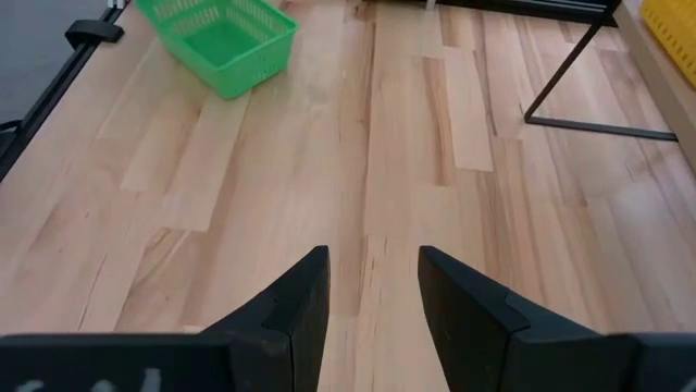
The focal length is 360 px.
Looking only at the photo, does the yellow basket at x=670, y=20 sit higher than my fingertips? yes
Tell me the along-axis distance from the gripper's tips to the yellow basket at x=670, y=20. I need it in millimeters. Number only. 182
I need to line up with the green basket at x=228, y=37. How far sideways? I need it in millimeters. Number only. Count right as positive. -162
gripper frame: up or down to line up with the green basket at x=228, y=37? up
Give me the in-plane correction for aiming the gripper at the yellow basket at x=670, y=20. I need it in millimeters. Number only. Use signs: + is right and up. 217, 86
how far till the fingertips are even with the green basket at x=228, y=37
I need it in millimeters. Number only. 397
